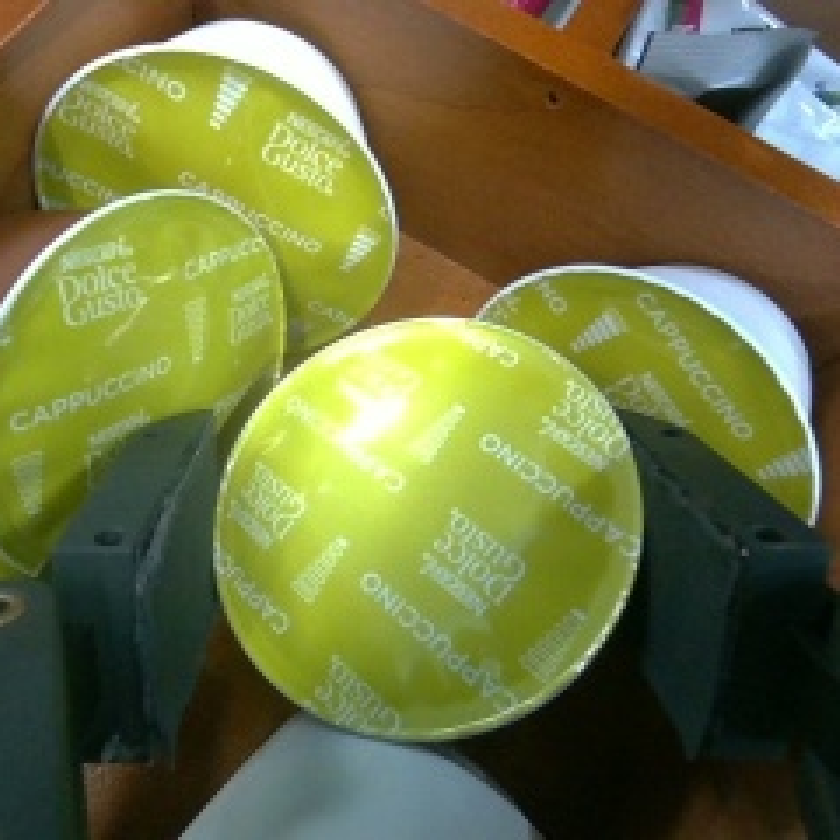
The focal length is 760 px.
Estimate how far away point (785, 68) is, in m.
0.11
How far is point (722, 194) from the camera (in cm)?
10.4
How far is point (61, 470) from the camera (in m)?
0.09
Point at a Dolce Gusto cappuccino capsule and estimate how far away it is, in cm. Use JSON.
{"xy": [428, 533], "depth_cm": 7.7}
